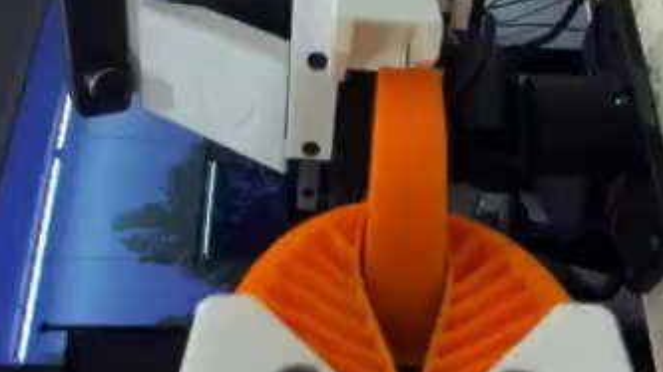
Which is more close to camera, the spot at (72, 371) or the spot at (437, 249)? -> Depth-wise, of the spot at (72, 371) and the spot at (437, 249), the nearer is the spot at (437, 249).
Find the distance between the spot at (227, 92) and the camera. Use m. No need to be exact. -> From the viewpoint of this photo, the spot at (227, 92) is 0.3 m away.
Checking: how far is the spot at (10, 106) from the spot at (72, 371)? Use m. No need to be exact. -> Straight-line distance, the spot at (10, 106) to the spot at (72, 371): 1.1 m.
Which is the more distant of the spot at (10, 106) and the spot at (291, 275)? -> From the camera's viewpoint, the farther of the spot at (10, 106) and the spot at (291, 275) is the spot at (10, 106).
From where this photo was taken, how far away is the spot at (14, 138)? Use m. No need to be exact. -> The depth of the spot at (14, 138) is 2.5 m.
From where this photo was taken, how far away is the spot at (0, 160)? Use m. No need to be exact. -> Measured from the camera, the spot at (0, 160) is 2.4 m away.
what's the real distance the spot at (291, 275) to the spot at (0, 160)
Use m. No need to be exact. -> The spot at (291, 275) and the spot at (0, 160) are 2.5 m apart.
